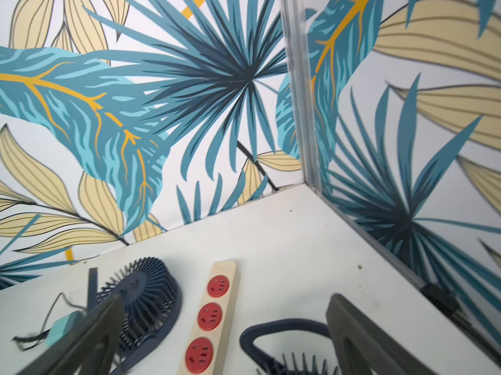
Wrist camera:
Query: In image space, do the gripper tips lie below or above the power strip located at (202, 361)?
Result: above
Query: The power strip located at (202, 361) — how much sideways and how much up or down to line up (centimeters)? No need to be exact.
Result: left: 3 / down: 21
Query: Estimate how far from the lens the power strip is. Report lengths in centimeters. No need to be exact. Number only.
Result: 26
